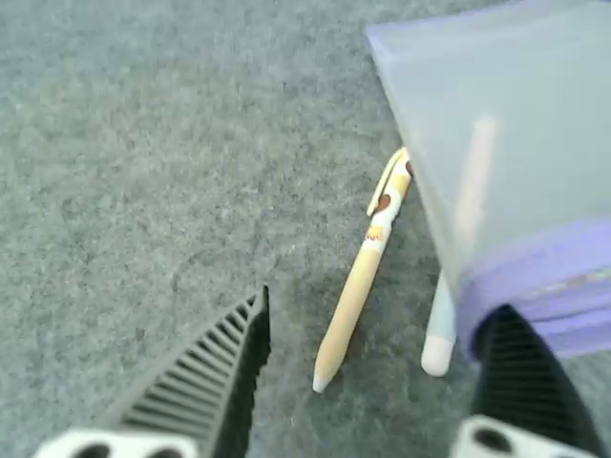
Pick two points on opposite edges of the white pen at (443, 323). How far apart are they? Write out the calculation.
Real size ~ 3.7 cm
Endpoints: (432, 375), (450, 291)
Apparent size = sqrt((450 - 432)**2 + (375 - 291)**2) = 86 px
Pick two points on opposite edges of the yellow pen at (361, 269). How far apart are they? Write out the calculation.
Real size ~ 1.2 cm
Endpoints: (352, 266), (375, 275)
Apparent size = sqrt((375 - 352)**2 + (275 - 266)**2) = 25 px
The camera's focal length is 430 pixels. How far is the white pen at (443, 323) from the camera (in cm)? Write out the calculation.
Depth = focal length * real size / apparent size = 430 * 3.7 / 86 = 18.5 cm
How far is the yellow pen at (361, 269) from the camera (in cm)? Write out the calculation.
Depth = focal length * real size / apparent size = 430 * 1.2 / 25 = 20.6 cm
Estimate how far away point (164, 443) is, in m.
0.071
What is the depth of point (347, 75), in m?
0.272
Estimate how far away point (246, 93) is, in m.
0.271
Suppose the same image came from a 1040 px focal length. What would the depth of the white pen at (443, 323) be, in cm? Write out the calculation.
Depth = focal length * real size / apparent size = 1040 * 3.7 / 86 = 44.7 cm
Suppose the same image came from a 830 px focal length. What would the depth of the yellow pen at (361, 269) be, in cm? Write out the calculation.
Depth = focal length * real size / apparent size = 830 * 1.2 / 25 = 39.8 cm
